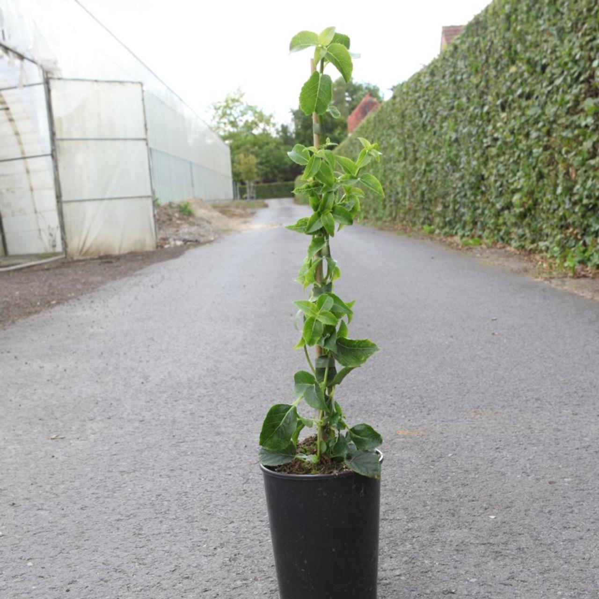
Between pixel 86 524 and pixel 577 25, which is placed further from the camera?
pixel 577 25

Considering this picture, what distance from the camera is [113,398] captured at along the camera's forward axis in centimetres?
438

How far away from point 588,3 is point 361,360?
6838 mm

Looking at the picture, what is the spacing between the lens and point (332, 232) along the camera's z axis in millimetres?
2037

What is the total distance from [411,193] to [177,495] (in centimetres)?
1485

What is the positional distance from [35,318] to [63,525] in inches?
204

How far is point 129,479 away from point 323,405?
4.96 feet

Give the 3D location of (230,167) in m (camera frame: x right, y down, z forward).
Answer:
(-5.63, -10.71, 54.56)

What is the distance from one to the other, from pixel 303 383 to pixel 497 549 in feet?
3.31

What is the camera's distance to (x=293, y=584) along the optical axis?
6.64 ft

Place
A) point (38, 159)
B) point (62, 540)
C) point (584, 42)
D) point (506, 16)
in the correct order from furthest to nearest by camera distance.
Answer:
point (38, 159)
point (506, 16)
point (584, 42)
point (62, 540)

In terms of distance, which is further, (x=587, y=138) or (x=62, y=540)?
(x=587, y=138)

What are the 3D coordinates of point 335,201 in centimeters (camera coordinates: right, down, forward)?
(11, -30, 205)

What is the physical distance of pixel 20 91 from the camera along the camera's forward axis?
1379 cm

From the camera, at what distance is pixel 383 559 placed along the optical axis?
2.37 m

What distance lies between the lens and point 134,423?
389 cm

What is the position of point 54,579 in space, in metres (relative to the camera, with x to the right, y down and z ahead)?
(-0.85, 0.97, 2.34)

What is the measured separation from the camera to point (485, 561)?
2326 millimetres

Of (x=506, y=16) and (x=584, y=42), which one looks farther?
(x=506, y=16)

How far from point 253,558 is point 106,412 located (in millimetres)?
1961

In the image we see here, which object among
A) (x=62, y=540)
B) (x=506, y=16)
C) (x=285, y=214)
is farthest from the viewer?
(x=285, y=214)

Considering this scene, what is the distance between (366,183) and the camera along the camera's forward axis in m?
2.04

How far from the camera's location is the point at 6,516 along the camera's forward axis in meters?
2.81
